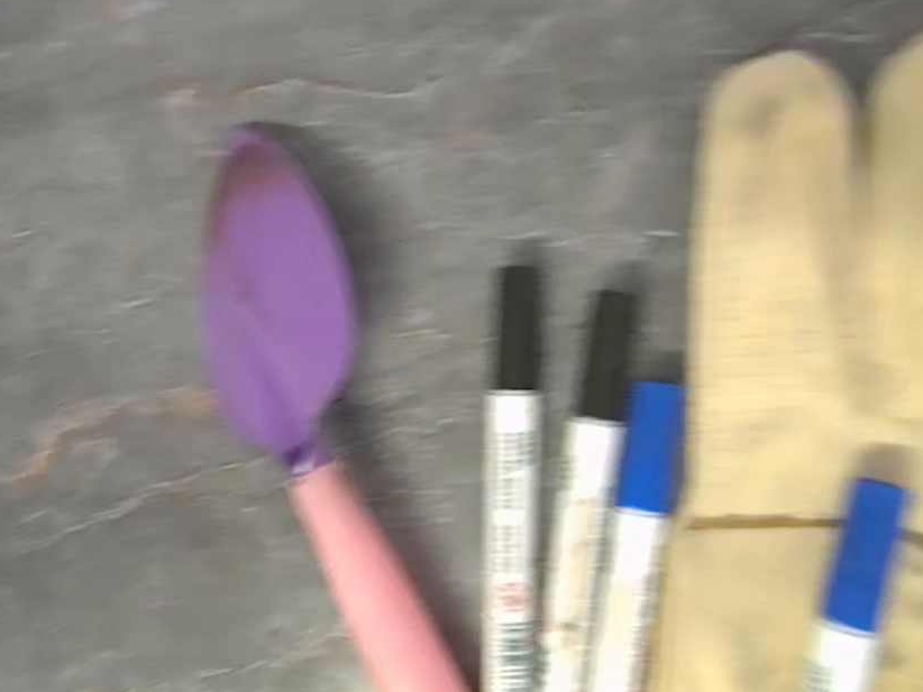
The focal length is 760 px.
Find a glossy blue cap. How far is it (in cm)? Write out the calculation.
Pixel: (877, 503)
Edge pixels: (847, 627), (881, 482)
Size in the image = sqrt((881 - 847)^2 + (627 - 482)^2) = 149 px
Real size: about 3.5 cm
Depth = focal length * real size / size in the image = 760 * 3.5 / 149 = 17.9 cm
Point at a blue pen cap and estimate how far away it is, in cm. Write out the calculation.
Pixel: (659, 399)
Edge pixels: (644, 511), (660, 381)
Size in the image = sqrt((660 - 644)^2 + (511 - 381)^2) = 131 px
Real size: about 3.4 cm
Depth = focal length * real size / size in the image = 760 * 3.4 / 131 = 19.7 cm
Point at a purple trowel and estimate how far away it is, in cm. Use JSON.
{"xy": [277, 315], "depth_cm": 23.0}
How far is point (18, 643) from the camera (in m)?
0.325
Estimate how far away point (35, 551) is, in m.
0.316
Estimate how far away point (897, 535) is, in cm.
18.3
